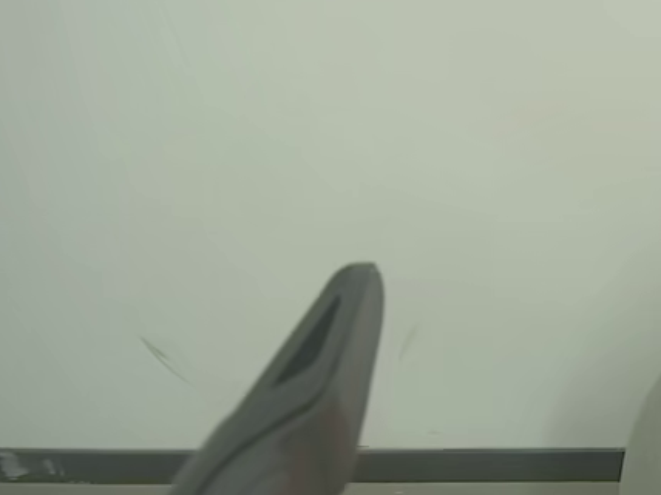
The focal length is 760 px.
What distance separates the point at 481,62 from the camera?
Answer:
I'd say 68.5 cm.
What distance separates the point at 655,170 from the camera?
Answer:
I'd say 68.5 cm.
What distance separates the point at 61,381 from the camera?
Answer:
I'd say 94.8 cm.
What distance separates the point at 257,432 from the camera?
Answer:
I'd say 8.4 cm.
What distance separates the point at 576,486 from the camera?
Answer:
I'd say 86.7 cm.
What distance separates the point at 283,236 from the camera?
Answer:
I'd say 80.4 cm.
